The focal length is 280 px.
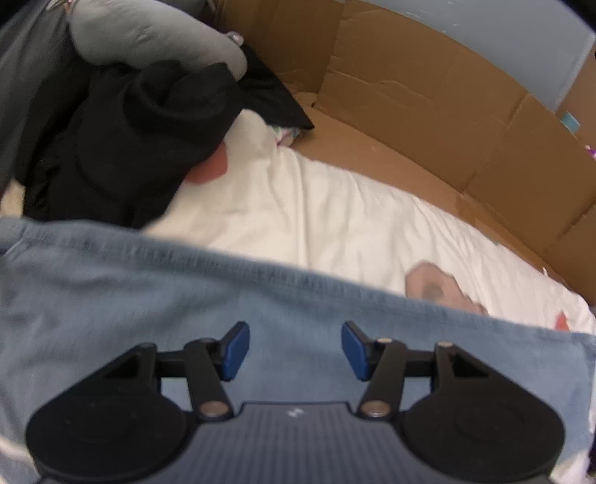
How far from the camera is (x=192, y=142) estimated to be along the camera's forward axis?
20.1 centimetres

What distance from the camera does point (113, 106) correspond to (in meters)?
0.17

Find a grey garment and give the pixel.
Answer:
[148,33]

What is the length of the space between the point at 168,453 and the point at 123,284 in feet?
0.55

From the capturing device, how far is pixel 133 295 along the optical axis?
0.559 feet

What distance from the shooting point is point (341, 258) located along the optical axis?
0.24m

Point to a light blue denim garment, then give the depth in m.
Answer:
[186, 298], 0.184 m

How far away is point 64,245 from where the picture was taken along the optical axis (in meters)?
0.15

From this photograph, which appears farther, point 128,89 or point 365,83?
point 365,83

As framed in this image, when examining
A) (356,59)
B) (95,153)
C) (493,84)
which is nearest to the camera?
(95,153)

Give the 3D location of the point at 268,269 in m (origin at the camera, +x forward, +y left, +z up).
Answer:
(0.200, 0.021, -0.007)

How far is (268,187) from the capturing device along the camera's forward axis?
253 mm

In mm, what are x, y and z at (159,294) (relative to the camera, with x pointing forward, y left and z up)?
(177, 99, -24)

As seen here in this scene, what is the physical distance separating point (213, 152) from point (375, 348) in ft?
0.68

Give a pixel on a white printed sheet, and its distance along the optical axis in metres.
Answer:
(317, 208), 0.265 metres

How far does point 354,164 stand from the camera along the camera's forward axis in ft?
1.13

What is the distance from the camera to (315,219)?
257 mm

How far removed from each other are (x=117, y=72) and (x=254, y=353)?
29.0 cm

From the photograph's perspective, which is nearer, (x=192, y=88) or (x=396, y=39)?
(x=192, y=88)

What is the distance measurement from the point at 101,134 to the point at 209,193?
116 millimetres
